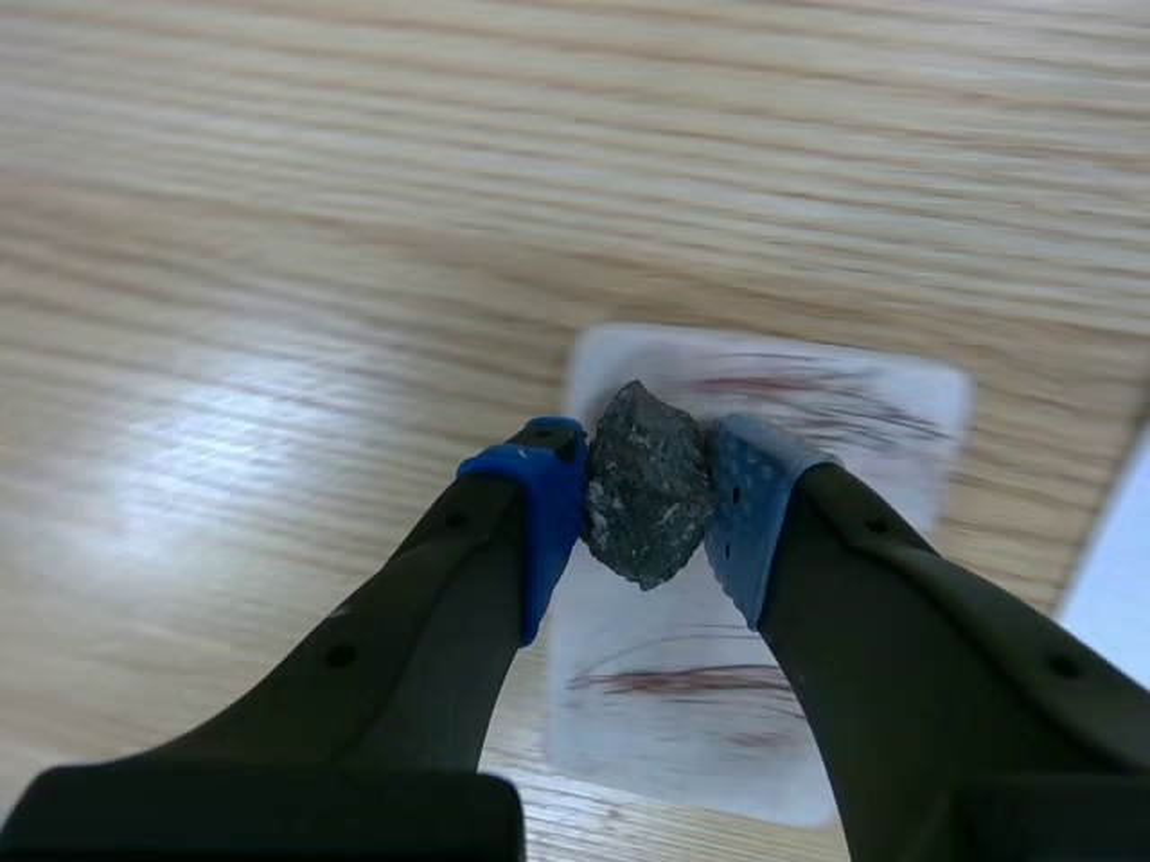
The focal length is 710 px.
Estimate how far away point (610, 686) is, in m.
0.143
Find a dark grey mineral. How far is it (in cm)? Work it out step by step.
Location: (649, 483)
Edges: (589, 453), (705, 526)
Size in pixels = sqrt((705 - 589)**2 + (526 - 453)**2) = 137 px
Real size ~ 2.5 cm
Distance from the camera = focal length * real size / size in pixels = 710 * 2.5 / 137 = 13.0 cm
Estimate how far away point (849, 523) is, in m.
0.096
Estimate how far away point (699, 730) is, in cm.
14.3
